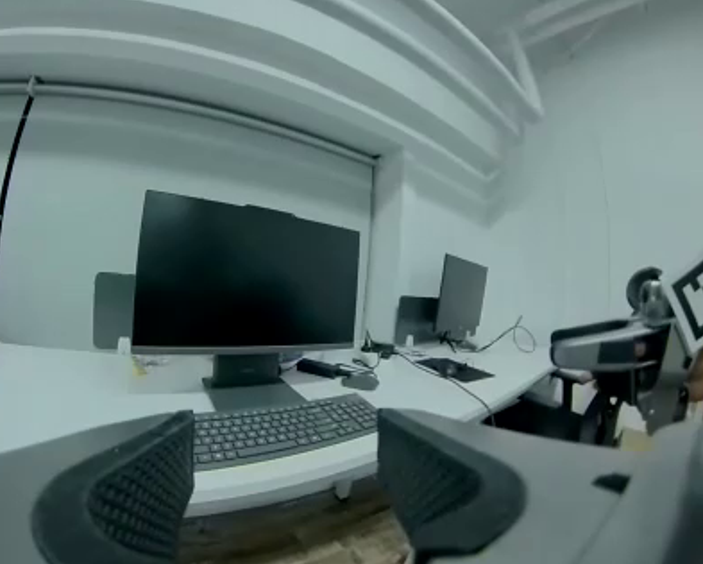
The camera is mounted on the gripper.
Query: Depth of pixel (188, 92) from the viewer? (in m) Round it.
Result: 0.86 meters
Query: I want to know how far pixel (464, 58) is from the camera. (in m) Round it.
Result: 1.47 meters
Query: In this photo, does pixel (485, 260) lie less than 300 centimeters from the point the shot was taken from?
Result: Yep
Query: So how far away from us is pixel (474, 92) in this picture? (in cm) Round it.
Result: 120 centimeters
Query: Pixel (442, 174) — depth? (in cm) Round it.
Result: 168 centimeters
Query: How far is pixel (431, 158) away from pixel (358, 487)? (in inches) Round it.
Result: 75 inches
